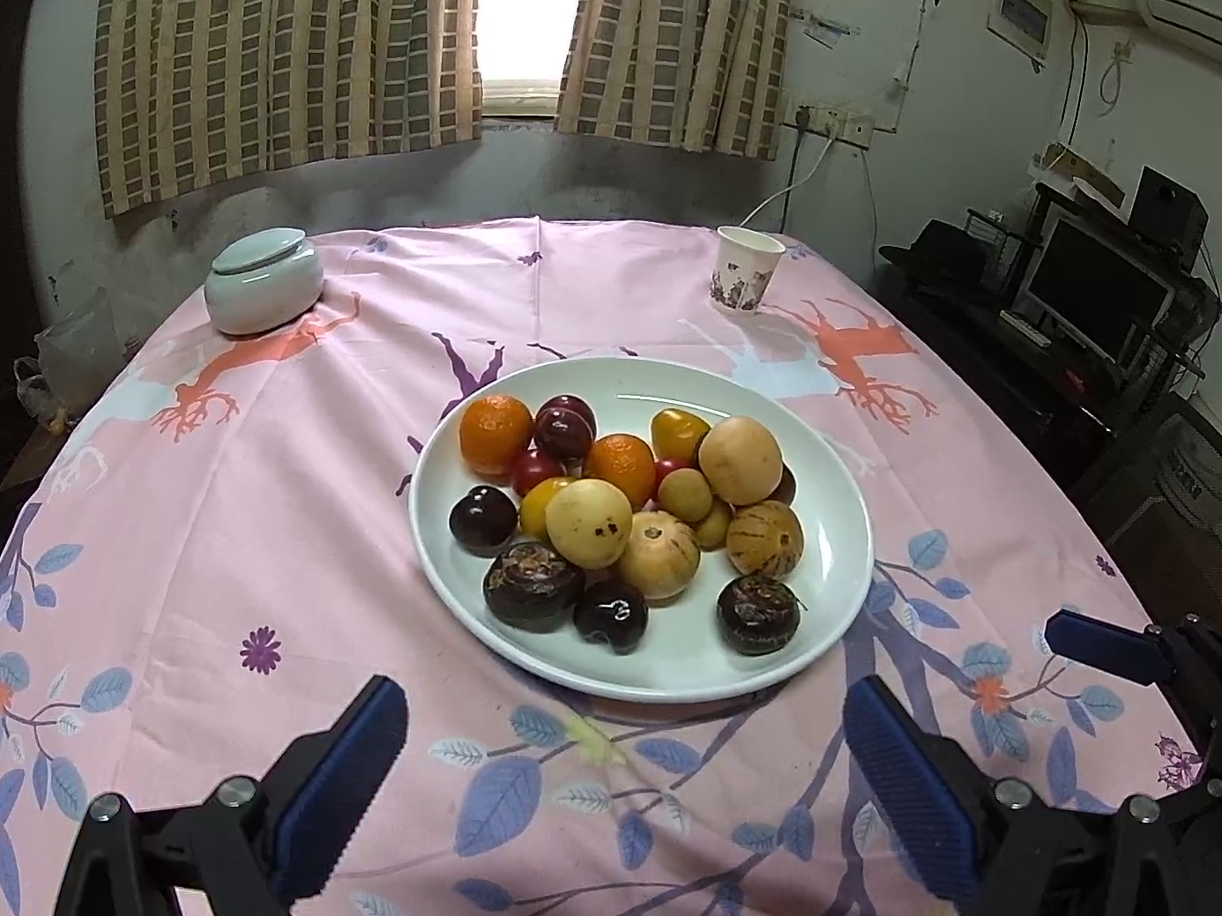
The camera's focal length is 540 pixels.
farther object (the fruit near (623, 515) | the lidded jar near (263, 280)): The lidded jar
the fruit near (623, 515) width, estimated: 3.7 centimetres
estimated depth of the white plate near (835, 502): 31.5 centimetres
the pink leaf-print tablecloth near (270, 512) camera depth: 28.6 centimetres
